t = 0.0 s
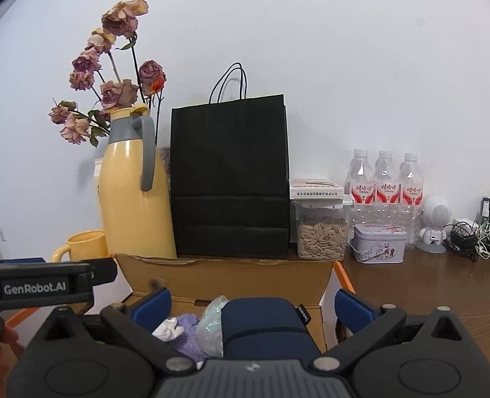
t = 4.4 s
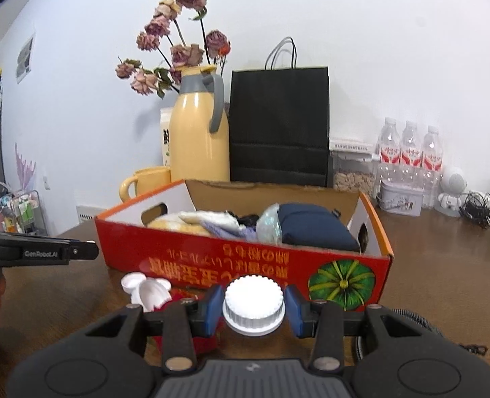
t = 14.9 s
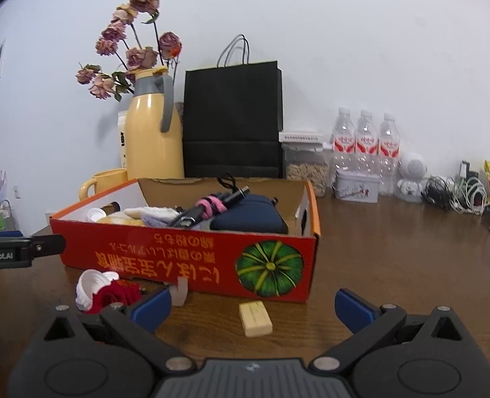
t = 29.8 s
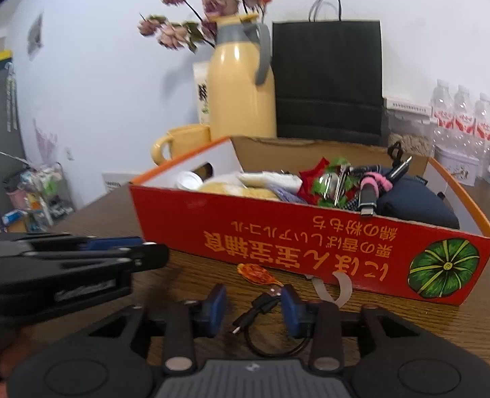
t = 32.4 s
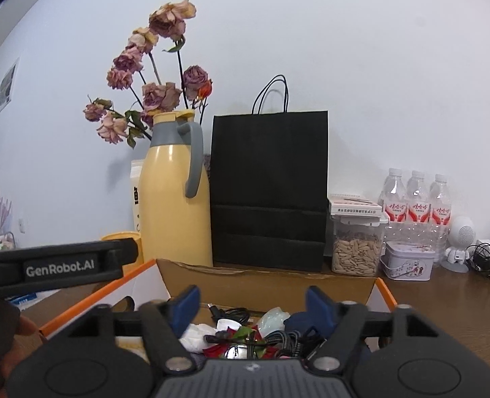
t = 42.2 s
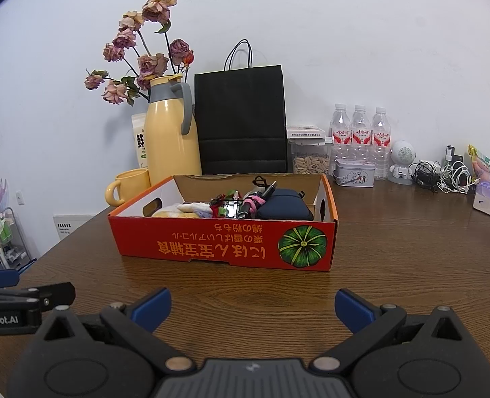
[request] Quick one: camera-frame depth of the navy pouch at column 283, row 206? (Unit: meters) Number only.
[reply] 0.319
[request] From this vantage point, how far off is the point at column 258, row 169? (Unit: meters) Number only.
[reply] 0.701
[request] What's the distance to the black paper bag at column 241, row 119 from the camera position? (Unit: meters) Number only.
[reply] 0.674
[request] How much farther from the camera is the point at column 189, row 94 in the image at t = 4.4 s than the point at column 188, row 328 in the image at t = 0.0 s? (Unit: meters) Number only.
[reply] 0.257
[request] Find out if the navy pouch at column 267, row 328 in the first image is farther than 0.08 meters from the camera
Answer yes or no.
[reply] Yes.
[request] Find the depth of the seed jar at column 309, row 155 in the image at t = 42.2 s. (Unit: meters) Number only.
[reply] 0.655
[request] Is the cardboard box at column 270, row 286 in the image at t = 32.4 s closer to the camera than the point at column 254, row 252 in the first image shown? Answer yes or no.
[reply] Yes.
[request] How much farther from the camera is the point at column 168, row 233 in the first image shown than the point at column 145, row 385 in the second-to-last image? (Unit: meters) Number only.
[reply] 0.421
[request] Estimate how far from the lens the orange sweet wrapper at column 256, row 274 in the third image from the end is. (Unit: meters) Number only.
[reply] 0.194
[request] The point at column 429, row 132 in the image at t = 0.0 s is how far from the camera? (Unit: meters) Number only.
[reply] 0.494
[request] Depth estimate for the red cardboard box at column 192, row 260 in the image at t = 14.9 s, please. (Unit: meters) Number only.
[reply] 0.224
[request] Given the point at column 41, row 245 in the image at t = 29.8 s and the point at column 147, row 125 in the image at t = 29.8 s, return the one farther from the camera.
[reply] point at column 147, row 125 in the image at t = 29.8 s
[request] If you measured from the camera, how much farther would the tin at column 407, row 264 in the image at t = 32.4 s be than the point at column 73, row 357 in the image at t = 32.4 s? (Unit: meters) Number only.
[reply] 0.371
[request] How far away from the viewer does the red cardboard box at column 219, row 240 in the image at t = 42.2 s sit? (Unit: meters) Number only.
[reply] 0.315
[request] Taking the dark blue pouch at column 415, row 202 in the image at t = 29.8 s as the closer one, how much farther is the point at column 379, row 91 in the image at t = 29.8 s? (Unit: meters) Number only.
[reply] 0.285
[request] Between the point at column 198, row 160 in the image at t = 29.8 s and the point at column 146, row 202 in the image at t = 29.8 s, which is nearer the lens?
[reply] point at column 146, row 202 in the image at t = 29.8 s
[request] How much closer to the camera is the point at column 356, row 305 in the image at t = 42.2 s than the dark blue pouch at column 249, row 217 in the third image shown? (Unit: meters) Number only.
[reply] 0.136
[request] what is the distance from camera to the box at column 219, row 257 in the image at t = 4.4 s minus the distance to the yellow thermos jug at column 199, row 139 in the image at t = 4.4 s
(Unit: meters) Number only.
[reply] -0.298
